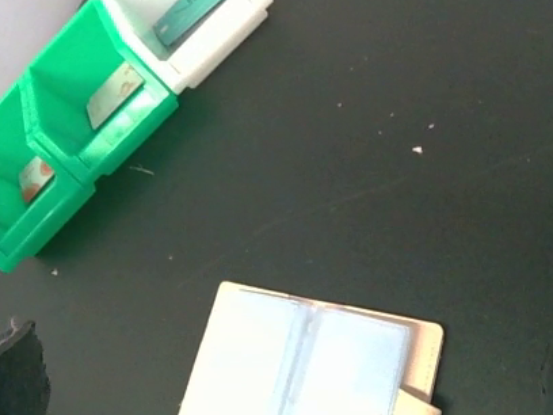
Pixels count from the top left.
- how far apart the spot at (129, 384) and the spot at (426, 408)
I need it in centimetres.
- About 22.6 centimetres.
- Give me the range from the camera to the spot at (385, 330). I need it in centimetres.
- Looks like 29.0 centimetres.
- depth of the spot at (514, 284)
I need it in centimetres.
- Depth: 26.6 centimetres.
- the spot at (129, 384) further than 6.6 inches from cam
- yes
